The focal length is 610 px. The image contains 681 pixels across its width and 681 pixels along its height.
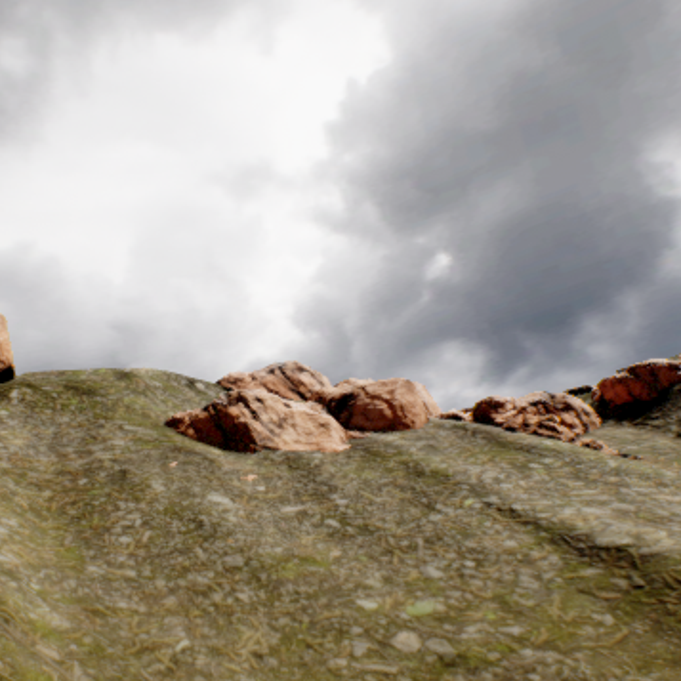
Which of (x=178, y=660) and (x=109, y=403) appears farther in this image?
(x=109, y=403)

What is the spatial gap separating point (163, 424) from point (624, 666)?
4568cm

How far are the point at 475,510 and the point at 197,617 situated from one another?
62.1 ft

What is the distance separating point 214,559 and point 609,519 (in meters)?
22.0

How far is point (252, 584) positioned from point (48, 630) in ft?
33.7

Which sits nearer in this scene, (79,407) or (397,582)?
(397,582)

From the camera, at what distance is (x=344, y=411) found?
62.3 meters

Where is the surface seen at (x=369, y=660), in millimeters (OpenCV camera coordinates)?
(1041, 13410, 25175)

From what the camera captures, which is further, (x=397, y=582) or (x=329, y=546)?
(x=329, y=546)

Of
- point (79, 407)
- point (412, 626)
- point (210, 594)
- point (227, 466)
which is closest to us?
point (412, 626)

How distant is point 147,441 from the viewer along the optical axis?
52818 millimetres

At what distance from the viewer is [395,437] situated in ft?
184

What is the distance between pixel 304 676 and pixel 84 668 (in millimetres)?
8688

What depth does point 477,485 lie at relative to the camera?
4299cm

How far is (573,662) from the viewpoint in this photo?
2472 cm

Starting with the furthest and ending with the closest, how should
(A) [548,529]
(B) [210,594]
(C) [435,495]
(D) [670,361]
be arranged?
(D) [670,361]
(C) [435,495]
(A) [548,529]
(B) [210,594]

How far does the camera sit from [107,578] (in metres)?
29.6

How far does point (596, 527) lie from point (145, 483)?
94.4ft

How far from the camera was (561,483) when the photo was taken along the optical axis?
43228 millimetres

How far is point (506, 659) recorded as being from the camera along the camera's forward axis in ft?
82.4

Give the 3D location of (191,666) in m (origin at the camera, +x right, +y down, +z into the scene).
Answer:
(-6.18, 13.47, 23.88)

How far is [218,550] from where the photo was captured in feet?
110

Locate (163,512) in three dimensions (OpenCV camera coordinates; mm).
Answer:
(-11600, 11233, 37778)
